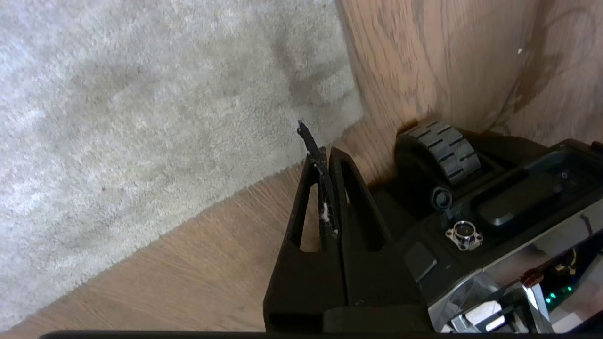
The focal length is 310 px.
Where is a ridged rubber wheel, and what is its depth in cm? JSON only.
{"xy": [434, 137], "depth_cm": 42.3}
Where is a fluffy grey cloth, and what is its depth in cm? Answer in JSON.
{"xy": [158, 93], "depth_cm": 31.7}
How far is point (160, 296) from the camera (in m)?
0.523
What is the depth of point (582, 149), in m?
0.352
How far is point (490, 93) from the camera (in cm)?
53.1
